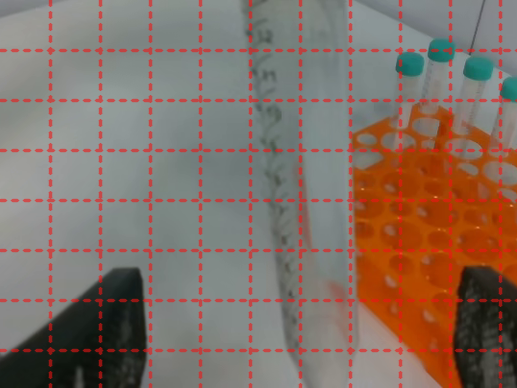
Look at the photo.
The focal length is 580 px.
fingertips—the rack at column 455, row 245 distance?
28.7 centimeters
